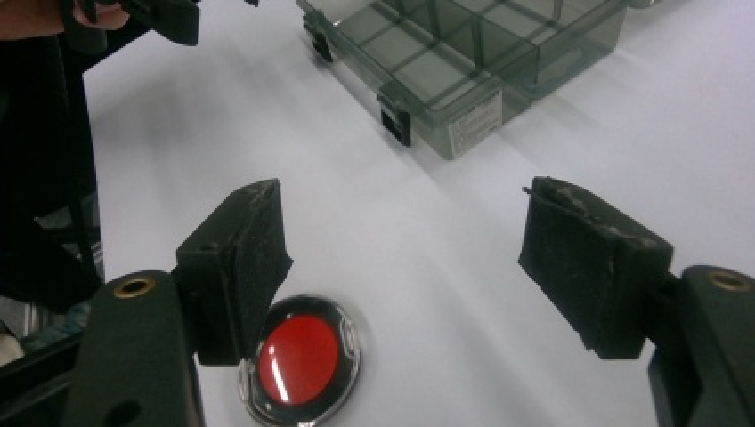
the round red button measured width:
3.9 centimetres
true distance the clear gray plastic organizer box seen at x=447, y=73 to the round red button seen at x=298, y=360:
20.0 centimetres
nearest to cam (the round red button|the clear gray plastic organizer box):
the round red button
